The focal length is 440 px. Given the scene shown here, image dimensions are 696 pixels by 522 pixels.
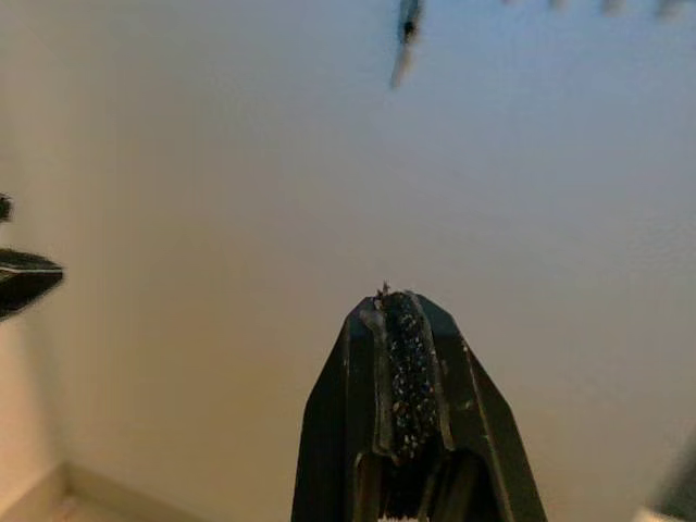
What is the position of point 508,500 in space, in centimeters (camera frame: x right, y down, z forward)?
(2.3, 3.5, 6.2)

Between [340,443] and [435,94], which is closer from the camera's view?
[340,443]

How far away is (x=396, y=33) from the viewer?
36.1cm

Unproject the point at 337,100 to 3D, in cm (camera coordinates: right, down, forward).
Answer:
(-0.8, -13.9, 40.1)

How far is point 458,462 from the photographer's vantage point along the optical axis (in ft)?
0.22

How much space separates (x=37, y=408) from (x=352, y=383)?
3.044 ft

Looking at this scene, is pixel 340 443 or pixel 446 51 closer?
pixel 340 443

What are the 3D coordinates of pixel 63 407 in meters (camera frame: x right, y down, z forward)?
(-0.494, 0.266, 0.777)

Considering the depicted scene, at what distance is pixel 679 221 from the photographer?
33.4 cm

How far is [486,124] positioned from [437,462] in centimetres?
34.0

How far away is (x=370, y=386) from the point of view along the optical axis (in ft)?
0.25

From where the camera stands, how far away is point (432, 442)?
6.7 cm

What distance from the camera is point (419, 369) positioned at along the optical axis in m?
0.08

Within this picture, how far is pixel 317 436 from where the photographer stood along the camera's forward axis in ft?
0.24

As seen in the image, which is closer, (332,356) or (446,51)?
(332,356)

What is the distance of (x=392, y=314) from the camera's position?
0.298 ft

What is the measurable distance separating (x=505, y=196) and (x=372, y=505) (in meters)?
0.35

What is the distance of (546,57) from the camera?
32.9 cm

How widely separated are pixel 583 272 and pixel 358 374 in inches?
14.06
